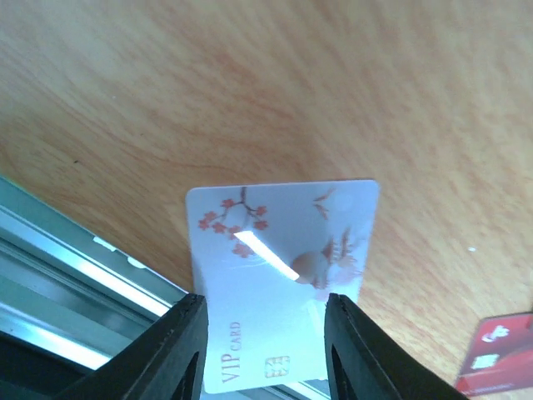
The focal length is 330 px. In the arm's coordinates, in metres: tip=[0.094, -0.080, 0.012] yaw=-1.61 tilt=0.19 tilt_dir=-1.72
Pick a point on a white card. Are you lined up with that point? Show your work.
White card: at (279, 242)
Going straight down, the gripper lands at: (261, 295)
Error right in the image ≈ 0.005 m
Error up in the image ≈ 0.020 m
Image right, in the arm's axes = (cos(yaw), sin(yaw)) = (cos(-1.61), sin(-1.61)) = (-0.039, -0.999)
Image up, in the arm's axes = (-sin(yaw), cos(yaw)) = (0.999, -0.039)
Move = error right · image right + error up · image up = 0.005 · (-0.039, -0.999) + 0.020 · (0.999, -0.039) = (0.020, -0.006) m
Goal = tip + move = (0.094, -0.080) + (0.020, -0.006) = (0.114, -0.086) m
Length of the move = √(0.020² + (-0.006)²) = 0.021 m
Lined up (within 0.02 m)? 0.021 ≥ 0.02, so no
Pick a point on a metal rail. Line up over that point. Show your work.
Metal rail: at (67, 267)
Going straight down, the gripper lands at: (261, 295)
Error right in the image ≈ -0.061 m
Error up in the image ≈ 0.007 m
Image right, in the arm's axes = (cos(yaw), sin(yaw)) = (cos(-1.61), sin(-1.61)) = (-0.039, -0.999)
Image up, in the arm's axes = (-sin(yaw), cos(yaw)) = (0.999, -0.039)
Move = error right · image right + error up · image up = -0.061 · (-0.039, -0.999) + 0.007 · (0.999, -0.039) = (0.009, 0.061) m
Goal = tip + move = (0.094, -0.080) + (0.009, 0.061) = (0.103, -0.019) m
Length of the move = √(0.009² + 0.061²) = 0.062 m
Lined up already (within 0.02 m)? 0.062 ≥ 0.02, so no
